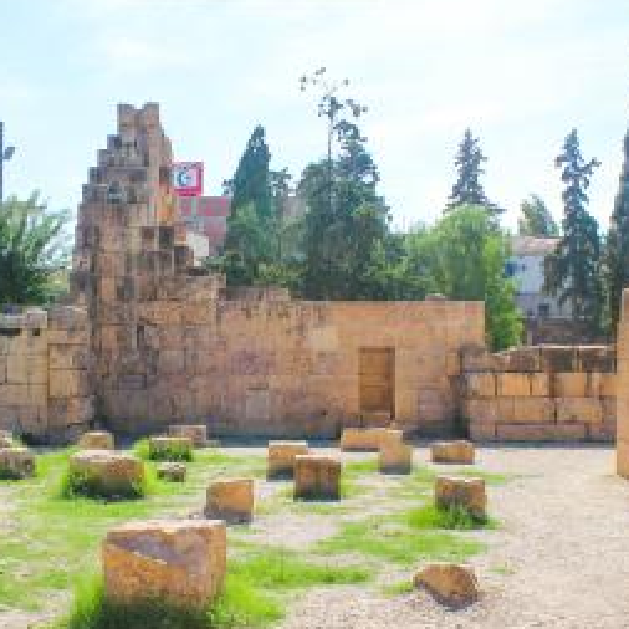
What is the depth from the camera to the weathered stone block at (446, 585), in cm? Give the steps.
Edges: (412, 583), (479, 585)
Real span across the line of sight: about 39.7 cm
Span in the image = sqrt((479 - 412)^2 + (585 - 583)^2) = 67 px
Focal length: about 1030 px
Depth = focal length * real span / span in the image = 1030 * 39.7 / 67 = 610.3 cm
